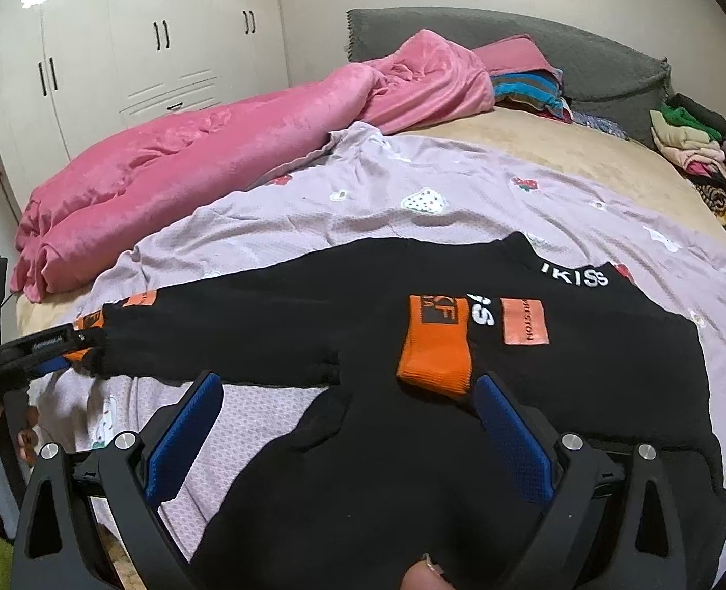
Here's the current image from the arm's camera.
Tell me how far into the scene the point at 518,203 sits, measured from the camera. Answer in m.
0.43m

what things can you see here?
i can see a black top, a bed with a patterned sheet, a pink blanket, a grey headboard, white cupboards, a pile of folded clothes and some gripper jaws.

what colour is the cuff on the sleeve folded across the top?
the cuff is orange.

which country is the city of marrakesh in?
morocco

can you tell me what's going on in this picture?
a black long-sleeved top is laid out on a bed with one sleeve folded over and the other stretched out, with gripper jaws in the foreground.

